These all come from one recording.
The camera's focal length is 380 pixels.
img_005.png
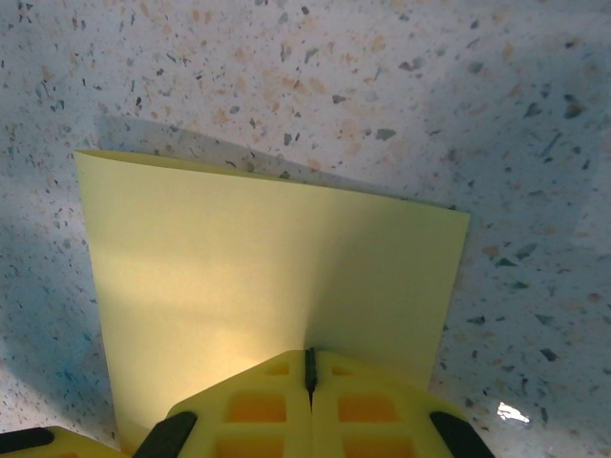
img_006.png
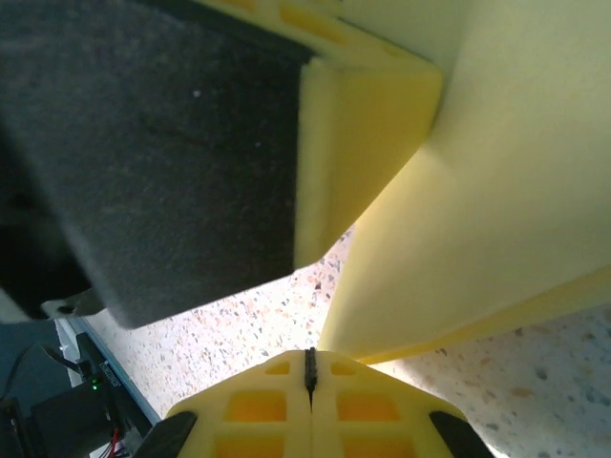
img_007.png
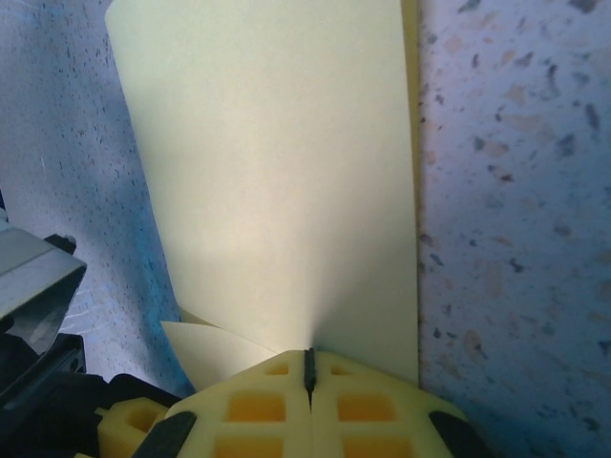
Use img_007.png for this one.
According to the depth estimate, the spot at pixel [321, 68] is 72 millimetres from the camera.
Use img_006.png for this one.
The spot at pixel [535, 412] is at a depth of 75 millimetres.
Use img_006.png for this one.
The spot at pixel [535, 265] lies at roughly 66 millimetres from the camera.
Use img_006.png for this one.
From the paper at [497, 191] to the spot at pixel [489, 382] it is 42 millimetres.
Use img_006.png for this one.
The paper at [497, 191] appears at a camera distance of 68 millimetres.
